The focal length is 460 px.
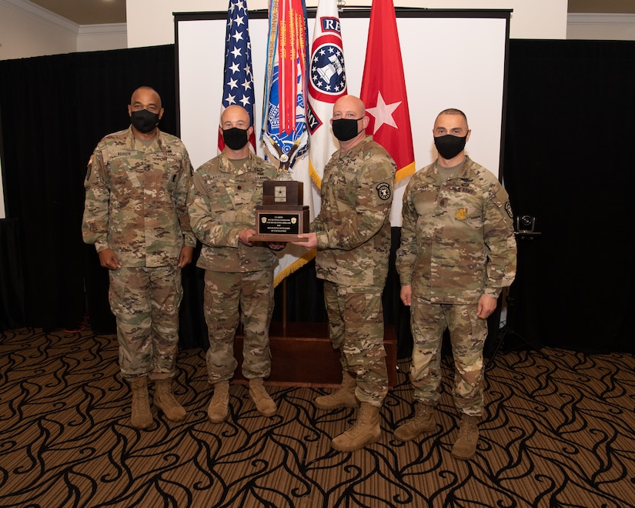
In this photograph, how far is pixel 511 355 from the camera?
11.9 ft

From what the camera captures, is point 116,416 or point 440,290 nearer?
point 440,290

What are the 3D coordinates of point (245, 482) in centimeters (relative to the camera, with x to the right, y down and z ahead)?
(-32, 101, 204)

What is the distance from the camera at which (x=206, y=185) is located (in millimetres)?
2486

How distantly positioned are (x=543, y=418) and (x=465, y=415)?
2.20 ft

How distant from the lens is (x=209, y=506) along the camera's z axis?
1.88 meters

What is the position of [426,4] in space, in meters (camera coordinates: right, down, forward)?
(0.84, -1.92, 3.54)

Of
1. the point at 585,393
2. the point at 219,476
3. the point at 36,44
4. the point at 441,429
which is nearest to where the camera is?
the point at 219,476

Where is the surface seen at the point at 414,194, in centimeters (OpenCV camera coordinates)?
(48, -30, 230)

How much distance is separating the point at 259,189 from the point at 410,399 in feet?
5.21

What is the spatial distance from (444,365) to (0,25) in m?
5.26

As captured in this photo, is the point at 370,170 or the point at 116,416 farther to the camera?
the point at 116,416

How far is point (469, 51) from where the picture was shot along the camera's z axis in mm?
3148

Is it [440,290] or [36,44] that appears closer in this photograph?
[440,290]

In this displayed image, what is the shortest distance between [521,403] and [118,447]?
2297 mm

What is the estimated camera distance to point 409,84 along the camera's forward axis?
3223 mm

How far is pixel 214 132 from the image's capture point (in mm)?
3371

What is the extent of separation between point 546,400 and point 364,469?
1.40 metres

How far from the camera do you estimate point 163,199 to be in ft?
8.22

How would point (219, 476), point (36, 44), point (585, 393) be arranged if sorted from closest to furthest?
point (219, 476)
point (585, 393)
point (36, 44)

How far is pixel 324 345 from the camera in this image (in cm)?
294

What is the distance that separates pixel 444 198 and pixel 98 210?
1.80 meters

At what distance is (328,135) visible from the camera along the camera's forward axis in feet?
9.41
